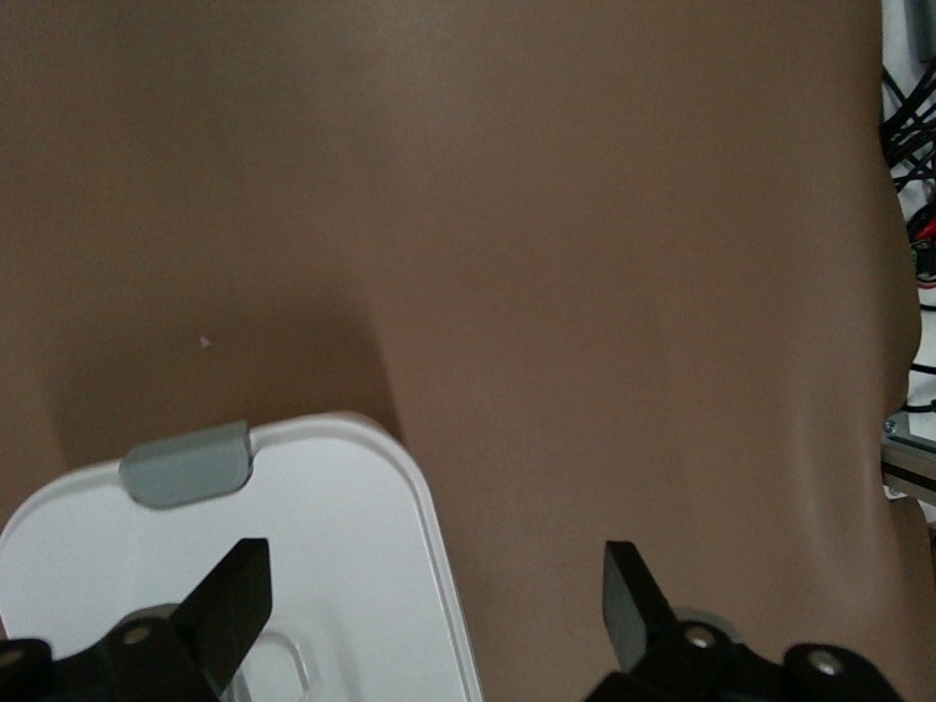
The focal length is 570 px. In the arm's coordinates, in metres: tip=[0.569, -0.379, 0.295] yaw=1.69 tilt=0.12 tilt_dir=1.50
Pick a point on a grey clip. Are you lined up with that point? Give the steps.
Grey clip: pixel (186, 464)
Spot straight below the gripper: (415, 395)
Offset right in the picture: about -0.119 m
Offset up in the picture: about -0.003 m
Picture right, in the arm's axes = (cos(yaw), sin(yaw)) = (cos(1.69), sin(1.69)) = (-0.119, 0.993)
Picture up, in the arm's axes = (-sin(yaw), cos(yaw)) = (-0.993, -0.119)
Move = offset right * picture right + offset up * picture up = -0.119 * (-0.119, 0.993) + (-0.003) * (-0.993, -0.119) = (0.017, -0.118) m
Target = tip + move = (0.569, -0.379) + (0.017, -0.118) = (0.586, -0.497) m
Length of the move = sqrt(0.017^2 + (-0.118)^2) = 0.119 m
Lined up (within 0.02 m)? 0.119 >= 0.02, so no
